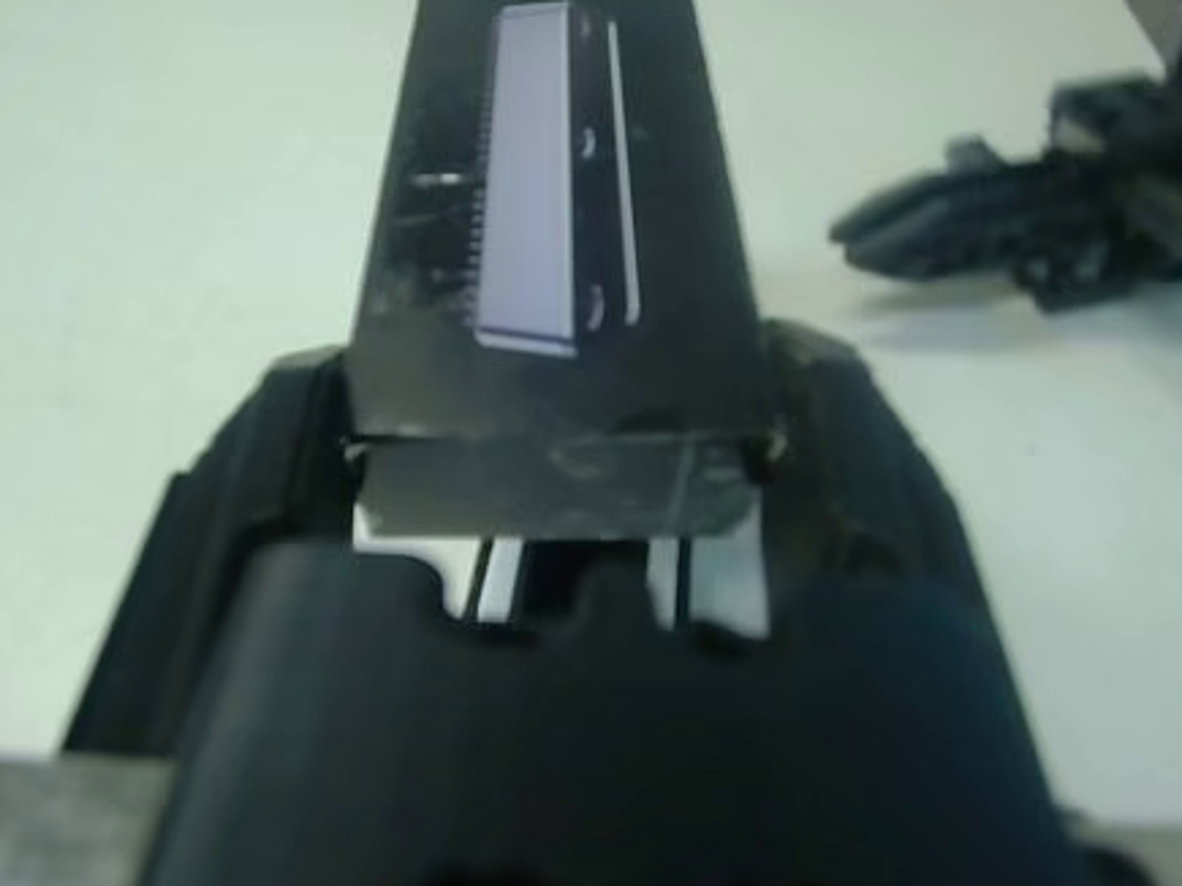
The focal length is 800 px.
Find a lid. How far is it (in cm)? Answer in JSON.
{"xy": [552, 210], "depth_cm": 11.5}
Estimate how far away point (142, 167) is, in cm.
34.0
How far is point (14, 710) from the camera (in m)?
0.185
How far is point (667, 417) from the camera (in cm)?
9.6
